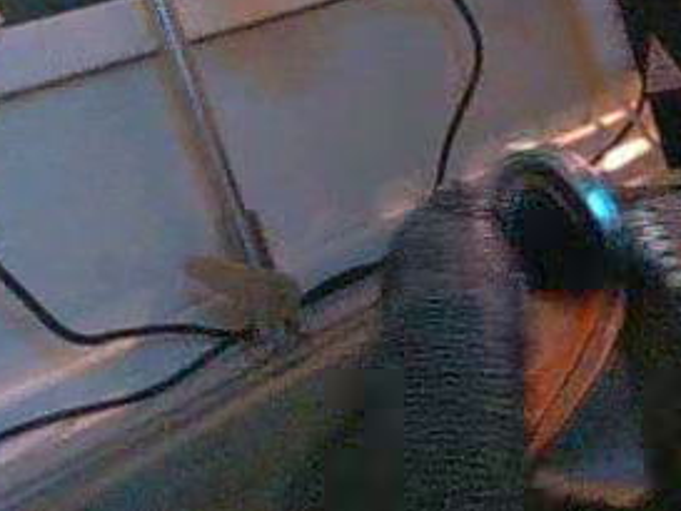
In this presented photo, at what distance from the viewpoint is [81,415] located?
63.3 cm

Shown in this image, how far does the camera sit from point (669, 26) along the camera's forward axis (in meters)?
0.645

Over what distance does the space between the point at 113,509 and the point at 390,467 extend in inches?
20.27

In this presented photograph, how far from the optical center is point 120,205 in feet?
2.117

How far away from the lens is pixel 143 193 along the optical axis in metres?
0.651

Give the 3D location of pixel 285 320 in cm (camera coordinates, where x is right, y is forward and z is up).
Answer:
(-3.1, 63.7, -4.0)

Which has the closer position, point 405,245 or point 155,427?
point 405,245

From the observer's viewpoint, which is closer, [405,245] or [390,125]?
[405,245]

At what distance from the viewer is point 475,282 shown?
0.078 meters

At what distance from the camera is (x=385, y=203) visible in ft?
2.459

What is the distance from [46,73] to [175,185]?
0.344 feet

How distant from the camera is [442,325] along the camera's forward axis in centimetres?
7.4

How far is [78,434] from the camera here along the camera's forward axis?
2.018 feet

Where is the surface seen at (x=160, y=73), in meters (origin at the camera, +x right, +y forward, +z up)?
(-0.110, 0.648, 0.114)

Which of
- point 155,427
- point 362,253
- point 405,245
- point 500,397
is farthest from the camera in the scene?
point 362,253

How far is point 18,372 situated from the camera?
24.90 inches

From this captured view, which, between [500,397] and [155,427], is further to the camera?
[155,427]

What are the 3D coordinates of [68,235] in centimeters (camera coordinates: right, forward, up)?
(-15.9, 63.3, 1.3)

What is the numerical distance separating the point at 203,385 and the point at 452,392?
1.902ft

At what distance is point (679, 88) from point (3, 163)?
1.407ft

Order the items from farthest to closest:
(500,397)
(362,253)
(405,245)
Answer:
(362,253), (405,245), (500,397)

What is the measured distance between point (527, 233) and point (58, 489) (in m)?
0.498
